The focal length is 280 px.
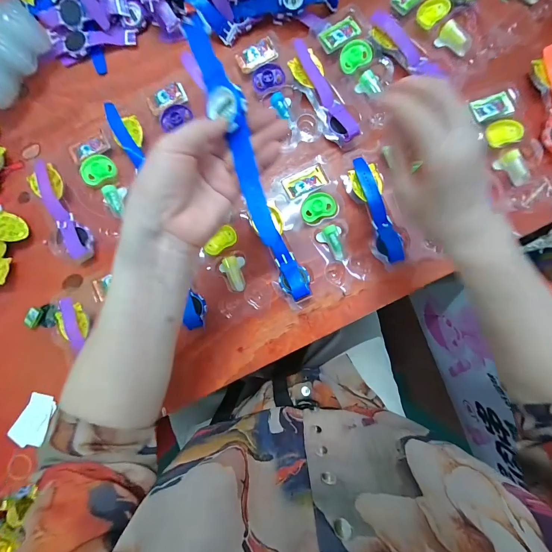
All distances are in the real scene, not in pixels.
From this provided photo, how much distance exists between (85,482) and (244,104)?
0.318m

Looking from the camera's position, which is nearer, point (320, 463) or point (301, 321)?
point (320, 463)

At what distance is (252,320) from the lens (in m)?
0.383

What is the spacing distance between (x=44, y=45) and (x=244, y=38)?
29.5 centimetres

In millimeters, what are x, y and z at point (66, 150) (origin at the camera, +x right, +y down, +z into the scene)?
(-302, -181, 404)

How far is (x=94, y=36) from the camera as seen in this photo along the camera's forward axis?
0.407 meters

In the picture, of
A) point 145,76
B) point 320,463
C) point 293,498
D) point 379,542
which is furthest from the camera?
point 145,76

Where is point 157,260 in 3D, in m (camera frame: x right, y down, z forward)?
(-0.091, -0.012, 0.215)

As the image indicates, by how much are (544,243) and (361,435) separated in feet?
1.300

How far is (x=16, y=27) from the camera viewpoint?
0.374 meters

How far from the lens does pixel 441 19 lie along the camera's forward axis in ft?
1.312

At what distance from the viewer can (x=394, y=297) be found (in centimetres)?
37.3

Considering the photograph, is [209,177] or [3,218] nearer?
[209,177]

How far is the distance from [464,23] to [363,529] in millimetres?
607

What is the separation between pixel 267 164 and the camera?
0.783 ft

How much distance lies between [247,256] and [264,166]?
15.5 cm

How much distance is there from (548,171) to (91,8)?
678 mm

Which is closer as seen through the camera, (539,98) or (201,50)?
(201,50)

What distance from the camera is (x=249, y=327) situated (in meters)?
0.382

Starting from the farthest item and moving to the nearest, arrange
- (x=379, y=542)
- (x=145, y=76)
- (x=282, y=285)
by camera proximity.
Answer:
1. (x=145, y=76)
2. (x=282, y=285)
3. (x=379, y=542)

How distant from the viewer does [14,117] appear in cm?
40.9

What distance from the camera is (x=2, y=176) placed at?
1.319 ft

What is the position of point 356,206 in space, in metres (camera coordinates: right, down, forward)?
(0.107, -0.092, 0.374)
